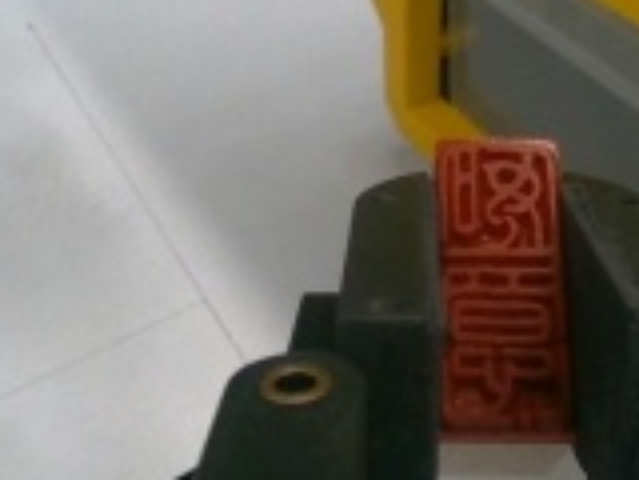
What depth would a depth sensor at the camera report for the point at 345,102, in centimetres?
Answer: Approximately 36.3 centimeters
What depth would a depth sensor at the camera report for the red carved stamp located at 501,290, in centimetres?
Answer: Approximately 9.4 centimeters
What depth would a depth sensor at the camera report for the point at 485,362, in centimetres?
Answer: Approximately 9.1 centimeters
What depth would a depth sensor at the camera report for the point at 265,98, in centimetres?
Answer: Approximately 36.8 centimeters
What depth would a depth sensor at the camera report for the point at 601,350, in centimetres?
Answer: Approximately 8.0 centimeters
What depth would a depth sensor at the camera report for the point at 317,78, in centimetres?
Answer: Approximately 37.6 centimeters
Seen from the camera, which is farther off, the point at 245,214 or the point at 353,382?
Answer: The point at 245,214
